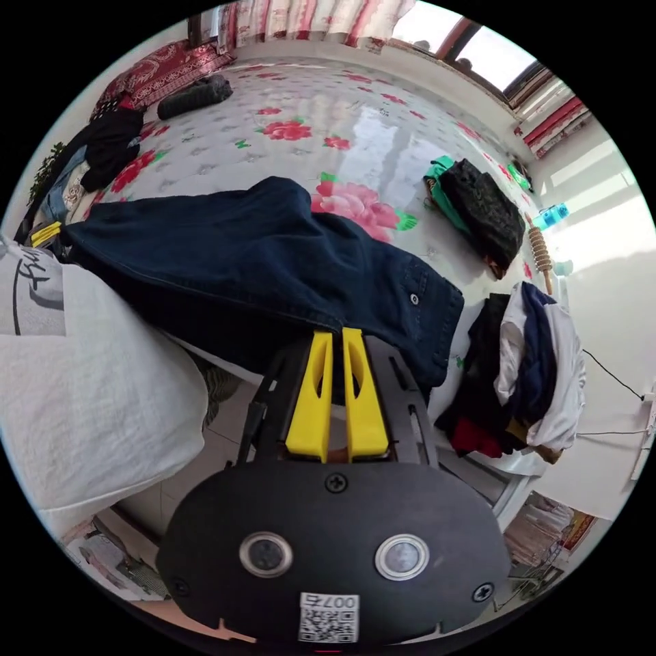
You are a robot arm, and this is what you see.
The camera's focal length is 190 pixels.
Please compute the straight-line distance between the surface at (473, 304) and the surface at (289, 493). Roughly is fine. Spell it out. fifty-four centimetres
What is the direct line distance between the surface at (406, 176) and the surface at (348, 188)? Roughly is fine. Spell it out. twenty-one centimetres
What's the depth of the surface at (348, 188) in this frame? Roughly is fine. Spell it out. thirty-eight centimetres
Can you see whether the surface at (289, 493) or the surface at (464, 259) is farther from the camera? the surface at (464, 259)
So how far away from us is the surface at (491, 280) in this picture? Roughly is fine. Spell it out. forty-three centimetres
